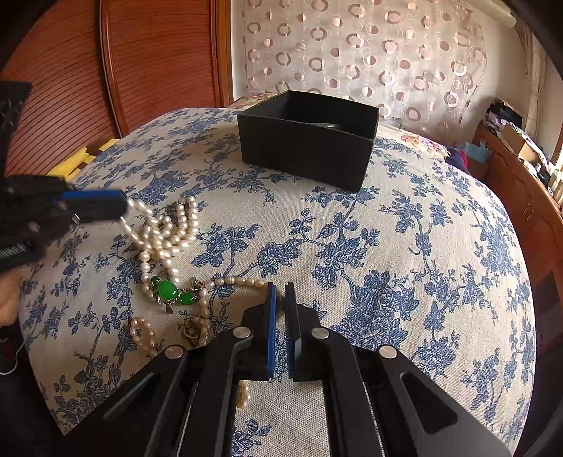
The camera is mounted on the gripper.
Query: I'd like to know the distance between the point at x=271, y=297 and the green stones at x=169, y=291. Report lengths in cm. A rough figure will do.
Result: 7 centimeters
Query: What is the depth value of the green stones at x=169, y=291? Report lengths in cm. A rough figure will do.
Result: 12 centimeters
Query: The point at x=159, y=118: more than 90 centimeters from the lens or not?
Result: no
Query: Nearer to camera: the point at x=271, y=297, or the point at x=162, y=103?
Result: the point at x=271, y=297
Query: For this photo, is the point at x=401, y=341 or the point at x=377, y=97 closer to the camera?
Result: the point at x=401, y=341
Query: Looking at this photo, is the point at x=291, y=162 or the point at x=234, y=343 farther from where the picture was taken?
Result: the point at x=291, y=162
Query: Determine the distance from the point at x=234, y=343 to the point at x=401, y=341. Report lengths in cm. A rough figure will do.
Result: 10 centimeters
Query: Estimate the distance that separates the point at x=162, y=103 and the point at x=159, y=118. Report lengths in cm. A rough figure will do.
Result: 67 centimeters
